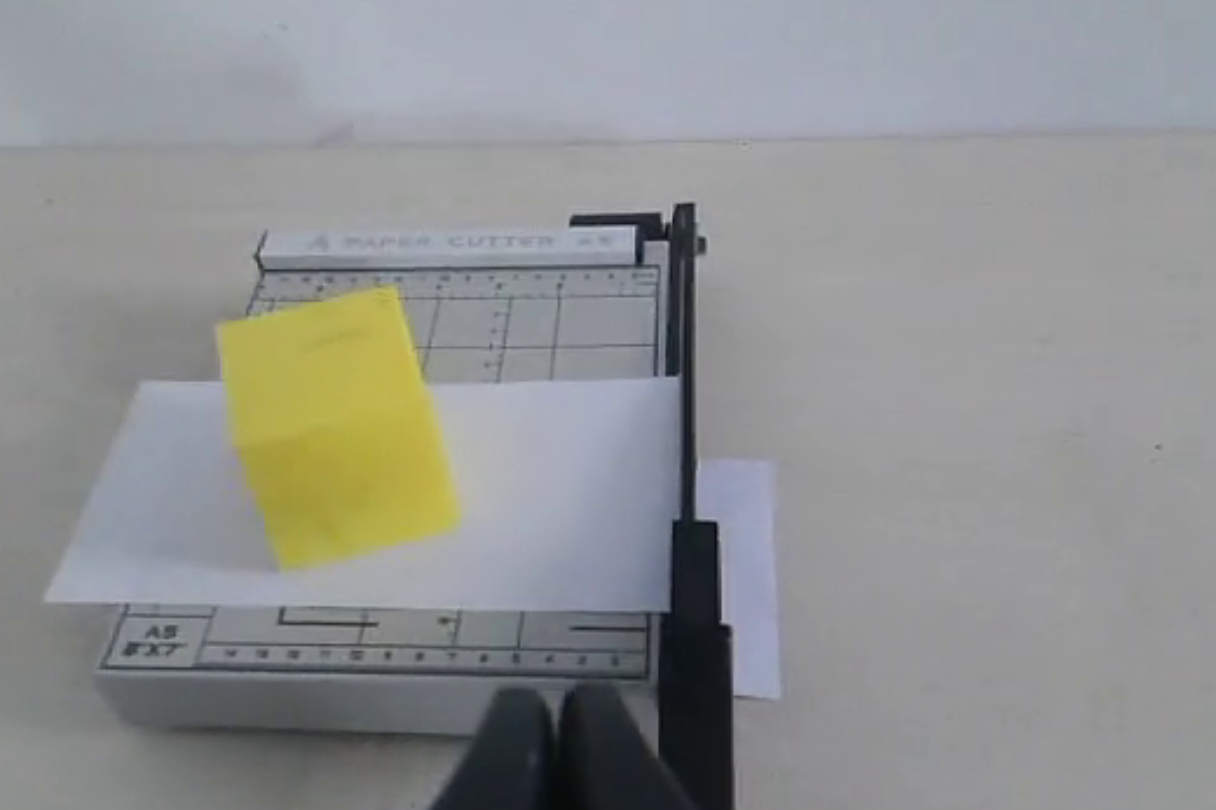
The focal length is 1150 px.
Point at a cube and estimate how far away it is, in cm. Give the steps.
Pixel: (338, 443)
Endpoints: (302, 307), (366, 552)
Apparent size = √((366 − 302)² + (552 − 307)²) = 253 px
Real size ≈ 8.3 cm
Depth = focal length × real size / apparent size = 1150 × 8.3 / 253 = 37.7 cm
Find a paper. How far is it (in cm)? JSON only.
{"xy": [734, 490], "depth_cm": 44.0}
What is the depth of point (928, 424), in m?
0.454
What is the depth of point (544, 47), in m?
0.575
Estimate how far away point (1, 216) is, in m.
0.615
